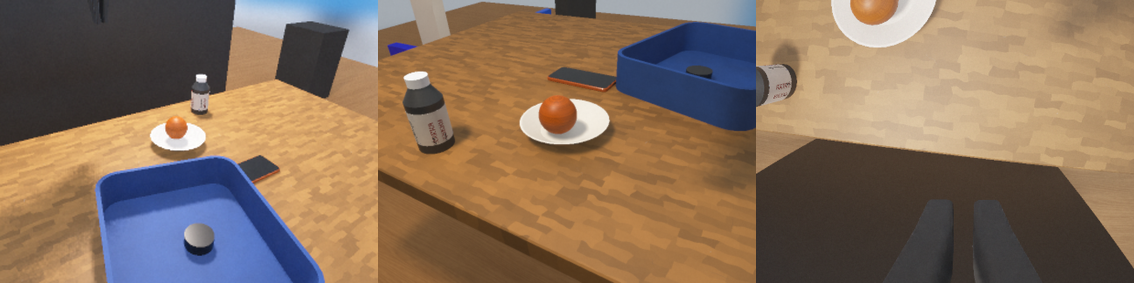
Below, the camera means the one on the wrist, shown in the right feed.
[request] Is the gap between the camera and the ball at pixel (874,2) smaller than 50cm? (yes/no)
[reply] yes
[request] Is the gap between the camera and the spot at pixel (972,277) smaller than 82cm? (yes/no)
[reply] yes
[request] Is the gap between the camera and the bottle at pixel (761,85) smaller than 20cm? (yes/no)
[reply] no
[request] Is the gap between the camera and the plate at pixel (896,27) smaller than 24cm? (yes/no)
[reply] no
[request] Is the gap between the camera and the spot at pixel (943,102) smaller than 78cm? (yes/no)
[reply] yes
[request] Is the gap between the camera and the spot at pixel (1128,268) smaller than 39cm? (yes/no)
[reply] no
